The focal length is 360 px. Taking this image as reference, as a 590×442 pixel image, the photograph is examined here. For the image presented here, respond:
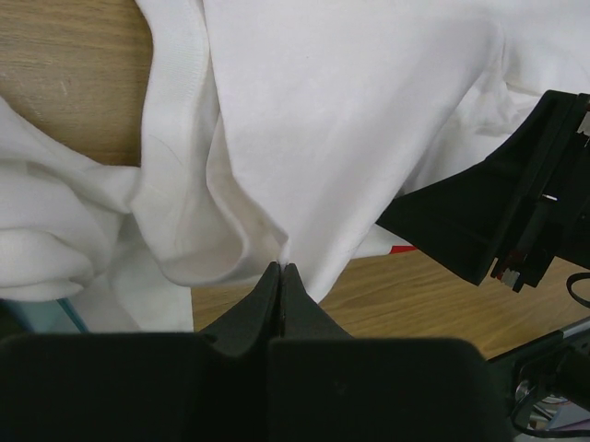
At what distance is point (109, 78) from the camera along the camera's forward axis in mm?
168

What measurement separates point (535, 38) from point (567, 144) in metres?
0.17

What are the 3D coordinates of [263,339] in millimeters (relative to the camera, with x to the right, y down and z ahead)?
(-7, 23, 74)

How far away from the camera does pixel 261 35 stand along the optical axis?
0.18 metres

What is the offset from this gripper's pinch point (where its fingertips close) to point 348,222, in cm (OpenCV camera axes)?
(3.2, -2.0, 2.8)

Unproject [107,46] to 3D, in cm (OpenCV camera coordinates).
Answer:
(-8.8, -8.3, 16.5)

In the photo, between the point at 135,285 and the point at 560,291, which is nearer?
the point at 135,285

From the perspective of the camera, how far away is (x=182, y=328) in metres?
0.21

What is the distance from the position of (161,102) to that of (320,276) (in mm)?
111

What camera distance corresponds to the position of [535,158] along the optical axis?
165 mm

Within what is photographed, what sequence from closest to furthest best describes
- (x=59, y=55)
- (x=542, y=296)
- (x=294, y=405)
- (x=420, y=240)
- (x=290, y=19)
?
(x=294, y=405), (x=59, y=55), (x=290, y=19), (x=420, y=240), (x=542, y=296)

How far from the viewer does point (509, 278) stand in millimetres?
186

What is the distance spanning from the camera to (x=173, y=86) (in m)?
0.17

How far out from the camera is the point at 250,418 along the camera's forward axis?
6.1cm

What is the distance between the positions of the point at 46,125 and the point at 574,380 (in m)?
0.58

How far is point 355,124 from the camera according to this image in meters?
0.20

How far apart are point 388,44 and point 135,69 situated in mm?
141

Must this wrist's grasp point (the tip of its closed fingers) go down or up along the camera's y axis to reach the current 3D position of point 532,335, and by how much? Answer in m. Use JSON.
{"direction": "down", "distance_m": 0.114}

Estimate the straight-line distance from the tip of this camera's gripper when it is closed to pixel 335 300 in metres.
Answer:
0.13

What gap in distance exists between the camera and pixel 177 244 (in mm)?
176

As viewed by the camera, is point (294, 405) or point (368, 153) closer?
point (294, 405)

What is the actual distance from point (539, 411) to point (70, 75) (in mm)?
625

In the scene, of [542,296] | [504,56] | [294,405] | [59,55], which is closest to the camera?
[294,405]

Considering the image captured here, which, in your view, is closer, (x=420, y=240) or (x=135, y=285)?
(x=135, y=285)

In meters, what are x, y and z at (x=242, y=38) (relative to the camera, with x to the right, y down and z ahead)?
(-0.027, -0.092, 0.176)

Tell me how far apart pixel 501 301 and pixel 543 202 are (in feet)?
0.81

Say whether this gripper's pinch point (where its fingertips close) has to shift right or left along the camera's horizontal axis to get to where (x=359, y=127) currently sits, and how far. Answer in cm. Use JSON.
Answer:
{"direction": "right", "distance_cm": 4.2}
